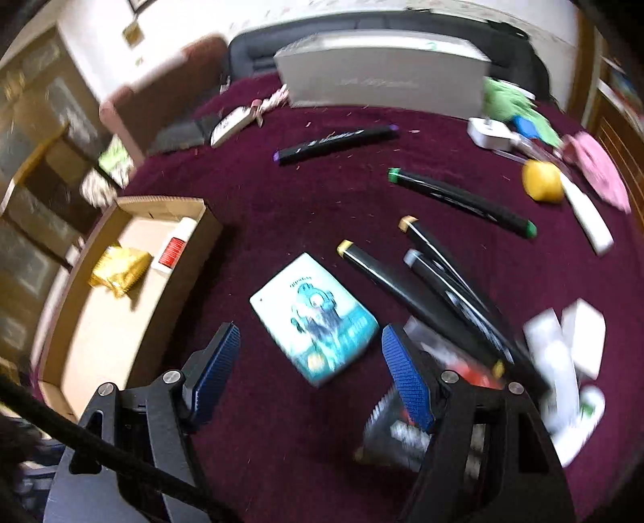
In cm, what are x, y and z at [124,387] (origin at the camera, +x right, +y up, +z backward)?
(-13.9, -9.2, -13.1)

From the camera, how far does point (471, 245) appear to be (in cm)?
16.8

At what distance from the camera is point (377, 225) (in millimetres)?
196

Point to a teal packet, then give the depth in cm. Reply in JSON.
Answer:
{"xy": [314, 318], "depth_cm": 14.8}

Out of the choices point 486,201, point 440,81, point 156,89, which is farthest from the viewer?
point 156,89

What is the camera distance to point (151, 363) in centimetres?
16.0

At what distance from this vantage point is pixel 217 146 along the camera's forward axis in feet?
1.07

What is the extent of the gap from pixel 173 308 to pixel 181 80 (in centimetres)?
149.0

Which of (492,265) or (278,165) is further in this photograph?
(278,165)

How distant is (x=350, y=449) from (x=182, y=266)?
0.602 feet

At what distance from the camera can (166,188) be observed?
306 mm

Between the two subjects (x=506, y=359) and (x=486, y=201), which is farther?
(x=486, y=201)

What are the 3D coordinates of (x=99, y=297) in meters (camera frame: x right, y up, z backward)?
(-0.269, -0.042, -0.231)

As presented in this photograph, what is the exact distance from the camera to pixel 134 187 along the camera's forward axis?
0.34 m

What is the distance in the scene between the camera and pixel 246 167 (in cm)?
27.6

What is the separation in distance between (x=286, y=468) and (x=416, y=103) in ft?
1.31

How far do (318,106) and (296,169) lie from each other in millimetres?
148

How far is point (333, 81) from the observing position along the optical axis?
0.27 m
